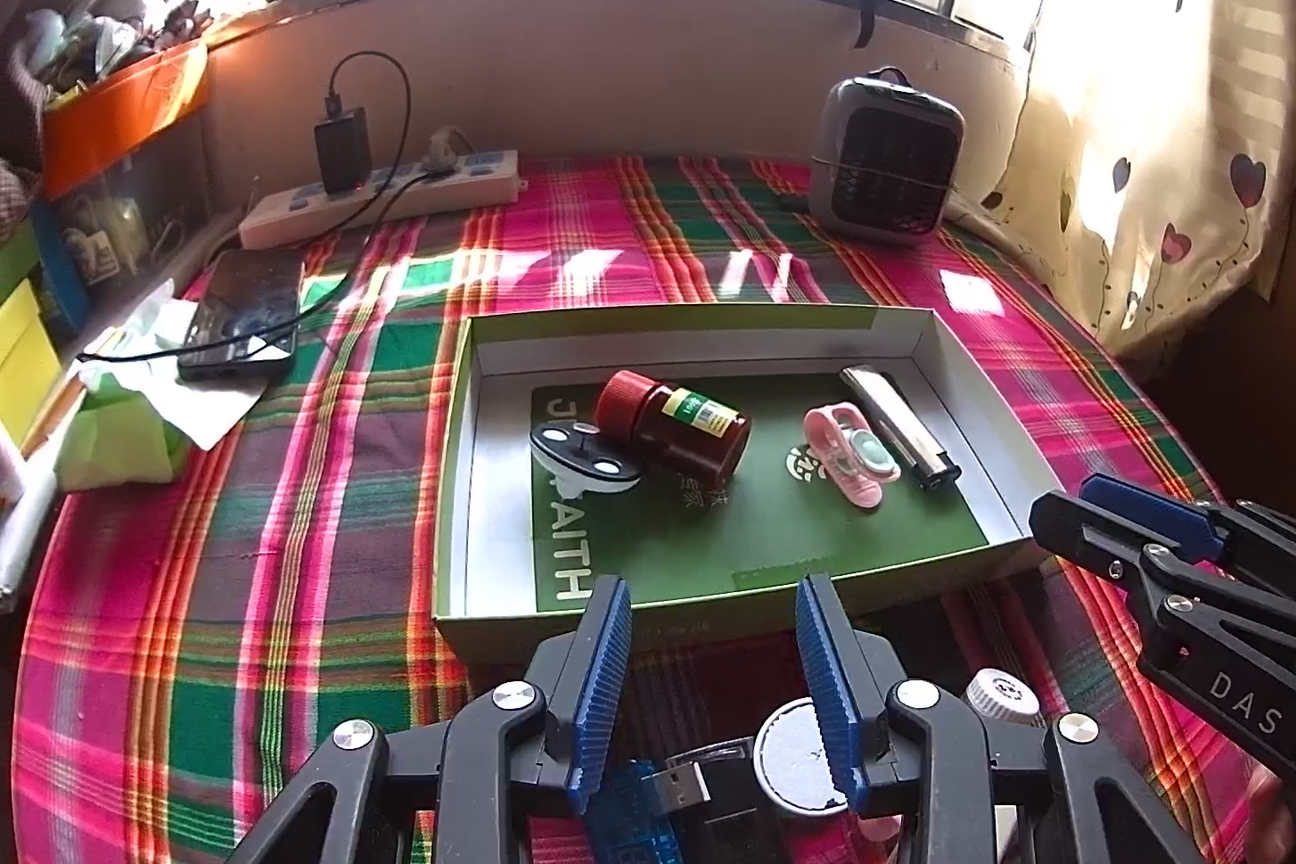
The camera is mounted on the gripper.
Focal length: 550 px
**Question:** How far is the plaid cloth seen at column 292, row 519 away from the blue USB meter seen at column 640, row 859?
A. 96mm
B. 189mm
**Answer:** B

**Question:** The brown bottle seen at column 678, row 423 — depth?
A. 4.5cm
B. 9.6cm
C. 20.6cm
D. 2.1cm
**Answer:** C

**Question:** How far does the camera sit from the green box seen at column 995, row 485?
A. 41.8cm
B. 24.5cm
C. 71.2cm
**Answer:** B

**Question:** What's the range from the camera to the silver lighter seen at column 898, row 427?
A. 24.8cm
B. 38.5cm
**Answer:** A

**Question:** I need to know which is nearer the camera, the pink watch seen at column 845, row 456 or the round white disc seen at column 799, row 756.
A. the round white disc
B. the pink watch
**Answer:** A

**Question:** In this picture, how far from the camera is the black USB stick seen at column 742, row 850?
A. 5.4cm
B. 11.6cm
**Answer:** B

